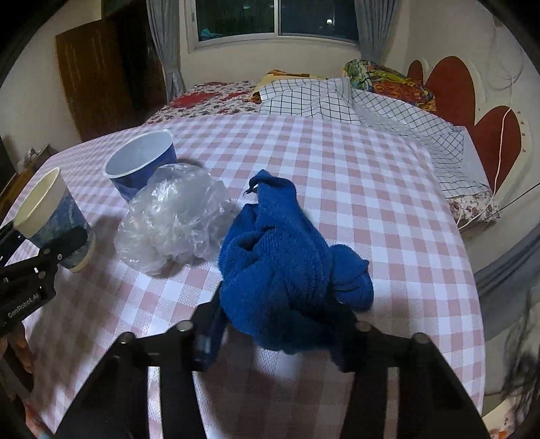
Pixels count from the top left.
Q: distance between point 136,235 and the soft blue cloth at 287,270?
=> 10.0 cm
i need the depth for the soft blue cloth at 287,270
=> 9.2 cm
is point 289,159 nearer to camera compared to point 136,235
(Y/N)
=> N
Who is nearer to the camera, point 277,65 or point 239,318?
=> Point 239,318
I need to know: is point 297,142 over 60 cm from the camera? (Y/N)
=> N
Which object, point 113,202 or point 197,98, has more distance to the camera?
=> Point 197,98
